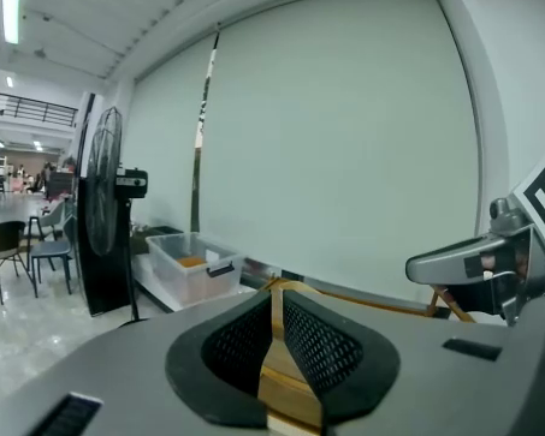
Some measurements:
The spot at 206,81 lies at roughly 1.225 m from the camera.
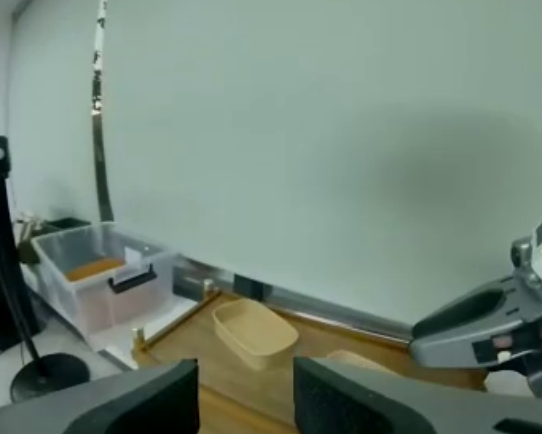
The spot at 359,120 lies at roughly 0.586 m from the camera.
